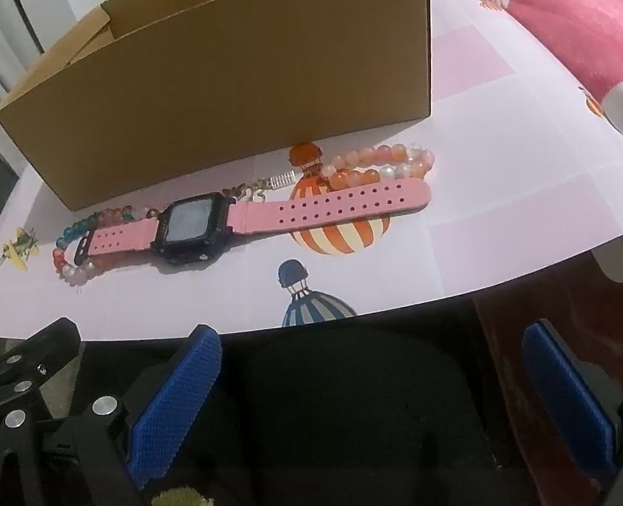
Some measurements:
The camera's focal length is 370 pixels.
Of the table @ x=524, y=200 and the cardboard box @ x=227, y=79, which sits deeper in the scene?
I'd go with the cardboard box.
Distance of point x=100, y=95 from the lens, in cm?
Its depth is about 18.3 cm.
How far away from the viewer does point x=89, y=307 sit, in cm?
Close to 20.3 cm.
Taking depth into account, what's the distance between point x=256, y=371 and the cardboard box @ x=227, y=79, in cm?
The distance is about 15.4 cm.
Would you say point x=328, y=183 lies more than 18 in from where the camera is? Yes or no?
no
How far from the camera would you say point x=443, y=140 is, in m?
Looks like 0.205 m.
